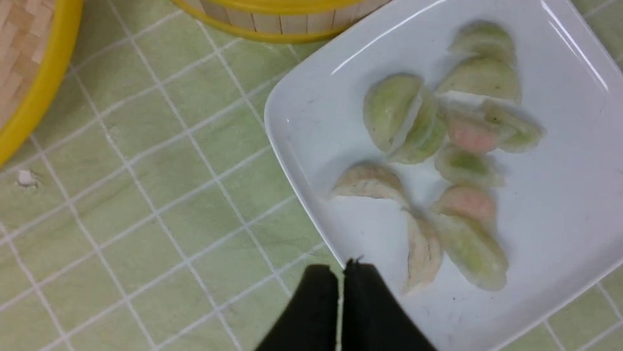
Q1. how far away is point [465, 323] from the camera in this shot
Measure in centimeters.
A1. 40.0 centimeters

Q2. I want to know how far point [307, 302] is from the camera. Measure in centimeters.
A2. 9.7 centimeters

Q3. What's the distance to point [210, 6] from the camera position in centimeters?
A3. 37.7 centimeters

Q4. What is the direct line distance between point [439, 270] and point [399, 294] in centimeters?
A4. 3.2 centimeters

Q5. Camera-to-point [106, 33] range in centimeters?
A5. 42.2 centimeters

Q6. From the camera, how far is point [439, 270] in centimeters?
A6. 40.3 centimeters

